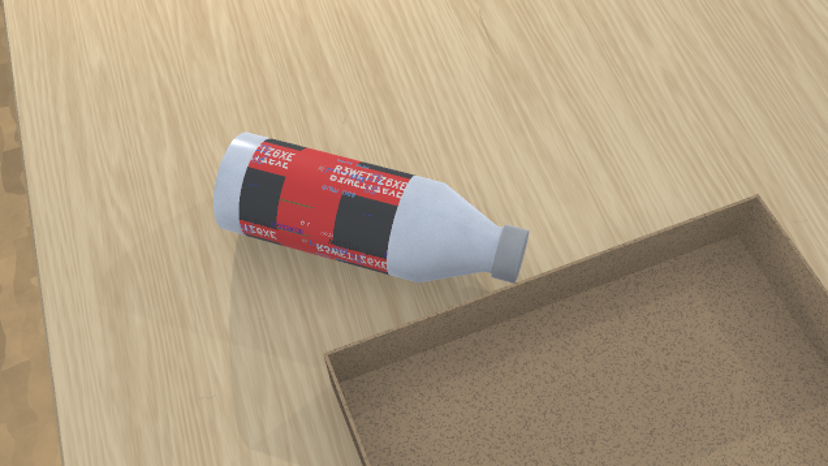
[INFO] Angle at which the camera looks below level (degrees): 57 degrees
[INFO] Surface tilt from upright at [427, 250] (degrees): 34 degrees
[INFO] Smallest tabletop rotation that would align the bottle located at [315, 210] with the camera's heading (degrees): 70 degrees
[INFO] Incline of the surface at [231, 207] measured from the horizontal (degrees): 63 degrees
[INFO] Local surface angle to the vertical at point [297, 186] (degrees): 70 degrees
